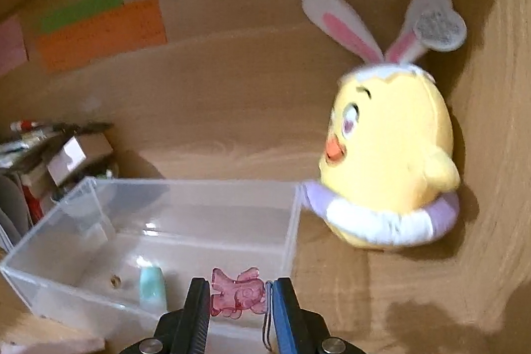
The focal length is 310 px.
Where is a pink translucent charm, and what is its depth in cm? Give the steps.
Position in the image: (241, 294)
Edges: (238, 275), (239, 318)
Size in pixels = sqrt((239 - 238)^2 + (318 - 275)^2) = 43 px
Real size: about 1.9 cm
Distance = focal length * real size / size in pixels = 310 * 1.9 / 43 = 13.7 cm
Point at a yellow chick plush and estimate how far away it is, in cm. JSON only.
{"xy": [388, 150], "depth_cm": 21.7}
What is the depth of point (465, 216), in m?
0.239
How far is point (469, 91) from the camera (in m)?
0.207
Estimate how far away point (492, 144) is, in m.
0.183
